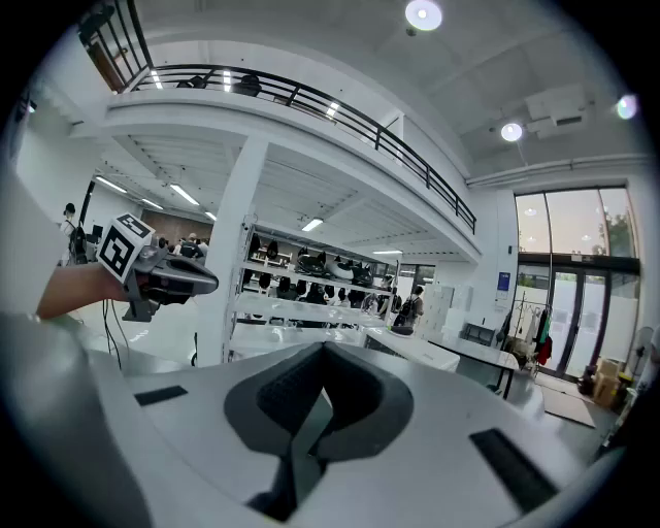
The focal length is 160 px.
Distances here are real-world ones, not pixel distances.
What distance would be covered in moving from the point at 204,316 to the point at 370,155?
2361 mm

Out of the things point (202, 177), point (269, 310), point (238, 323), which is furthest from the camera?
point (202, 177)

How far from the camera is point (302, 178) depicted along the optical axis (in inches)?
85.64

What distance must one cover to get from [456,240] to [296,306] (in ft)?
10.52

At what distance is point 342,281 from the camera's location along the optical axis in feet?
5.83

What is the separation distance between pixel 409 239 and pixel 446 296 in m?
1.92

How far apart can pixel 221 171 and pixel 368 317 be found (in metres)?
3.35

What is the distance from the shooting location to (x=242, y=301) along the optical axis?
4.911ft

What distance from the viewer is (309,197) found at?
272.5cm

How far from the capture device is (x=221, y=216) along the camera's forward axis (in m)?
1.09

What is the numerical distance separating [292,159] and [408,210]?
66.24 inches

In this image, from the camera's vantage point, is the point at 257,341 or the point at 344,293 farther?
the point at 344,293

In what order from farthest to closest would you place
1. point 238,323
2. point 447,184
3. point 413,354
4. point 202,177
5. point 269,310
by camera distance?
point 447,184, point 202,177, point 238,323, point 269,310, point 413,354

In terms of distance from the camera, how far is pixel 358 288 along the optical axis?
1796 mm

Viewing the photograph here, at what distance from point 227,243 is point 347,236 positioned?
4102 millimetres

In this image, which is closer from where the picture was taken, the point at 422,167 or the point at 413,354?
the point at 413,354

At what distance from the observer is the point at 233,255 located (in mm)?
1180

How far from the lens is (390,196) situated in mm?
1802

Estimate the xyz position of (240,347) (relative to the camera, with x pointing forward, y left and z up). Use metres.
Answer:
(1.288, 0.837, -0.771)

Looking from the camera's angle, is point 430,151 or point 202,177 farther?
point 430,151

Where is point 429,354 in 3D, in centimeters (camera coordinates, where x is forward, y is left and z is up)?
(51.6, -41.1, -35.4)

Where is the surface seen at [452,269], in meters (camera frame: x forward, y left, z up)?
(3.904, -3.683, -0.083)

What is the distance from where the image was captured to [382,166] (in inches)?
64.32
